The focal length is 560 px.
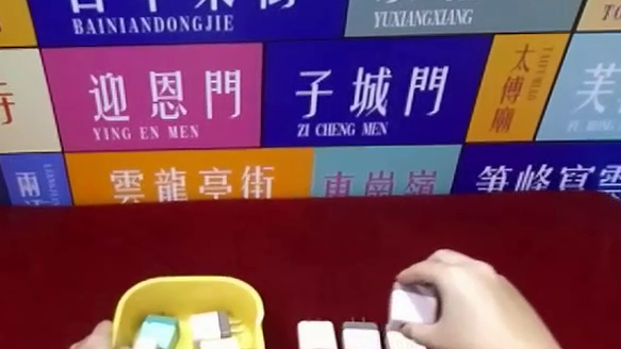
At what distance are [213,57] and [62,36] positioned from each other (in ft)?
0.666

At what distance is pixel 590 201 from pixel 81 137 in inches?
30.33

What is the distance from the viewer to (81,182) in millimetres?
843

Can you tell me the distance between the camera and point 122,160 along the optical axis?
835 millimetres

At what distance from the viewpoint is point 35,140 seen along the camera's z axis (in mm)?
792

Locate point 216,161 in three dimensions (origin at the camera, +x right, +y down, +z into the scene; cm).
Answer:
(-14.6, -2.1, 86.0)

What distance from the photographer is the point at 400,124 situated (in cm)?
87.2

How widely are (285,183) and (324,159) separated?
0.071m

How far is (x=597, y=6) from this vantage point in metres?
0.813

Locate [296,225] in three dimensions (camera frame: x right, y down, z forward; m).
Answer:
(-0.022, 0.074, 0.822)

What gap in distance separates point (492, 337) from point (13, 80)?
67.5cm

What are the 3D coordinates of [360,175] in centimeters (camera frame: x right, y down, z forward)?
(7.5, 0.3, 90.8)

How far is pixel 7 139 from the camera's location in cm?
78.4

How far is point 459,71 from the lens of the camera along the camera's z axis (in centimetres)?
83.8

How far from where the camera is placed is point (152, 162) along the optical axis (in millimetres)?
842

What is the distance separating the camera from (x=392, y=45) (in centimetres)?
80.5
